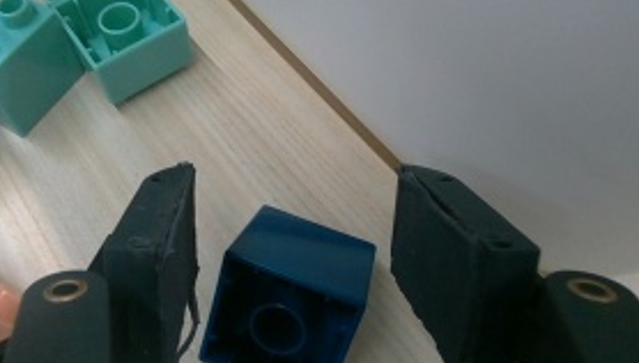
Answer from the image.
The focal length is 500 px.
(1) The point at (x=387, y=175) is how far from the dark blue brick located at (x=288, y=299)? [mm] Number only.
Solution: 56
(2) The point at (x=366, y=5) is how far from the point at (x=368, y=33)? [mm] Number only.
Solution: 7
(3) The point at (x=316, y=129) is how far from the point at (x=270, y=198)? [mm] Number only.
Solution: 28
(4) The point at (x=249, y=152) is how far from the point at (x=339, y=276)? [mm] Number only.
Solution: 58
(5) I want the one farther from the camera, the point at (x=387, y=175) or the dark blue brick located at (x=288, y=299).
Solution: point at (x=387, y=175)
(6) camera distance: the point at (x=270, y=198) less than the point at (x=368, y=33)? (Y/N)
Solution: N.
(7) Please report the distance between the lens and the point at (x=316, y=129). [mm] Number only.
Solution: 159
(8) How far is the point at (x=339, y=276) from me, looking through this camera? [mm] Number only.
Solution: 111
